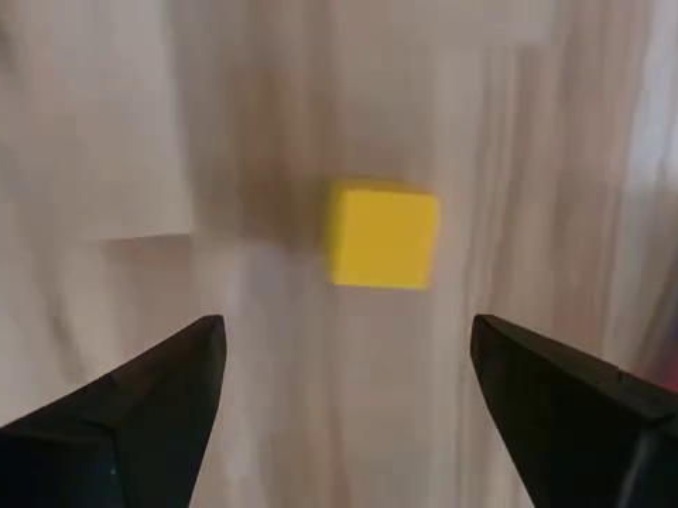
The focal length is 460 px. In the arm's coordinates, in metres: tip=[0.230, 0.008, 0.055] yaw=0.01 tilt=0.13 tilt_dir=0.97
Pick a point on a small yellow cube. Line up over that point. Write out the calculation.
Small yellow cube: pixel (383, 236)
Going straight down, the gripper lands at: (337, 289)
Error right in the image ≈ 0.014 m
Error up in the image ≈ 0.016 m
Image right, in the arm's axes = (cos(yaw), sin(yaw)) = (cos(0.01), sin(0.01)) = (1.000, 0.010)
Image up, in the arm's axes = (-sin(yaw), cos(yaw)) = (-0.010, 1.000)
Move = error right × image right + error up × image up = 0.014 × (1.000, 0.010) + 0.016 × (-0.010, 1.000) = (0.014, 0.016) m
New position = tip + move = (0.230, 0.008) + (0.014, 0.016) = (0.244, 0.024) m
Length of the move = √(0.014² + 0.016²) = 0.021 m
Lined up before the move (within 0.02 m)? 0.021 ≥ 0.02, so no
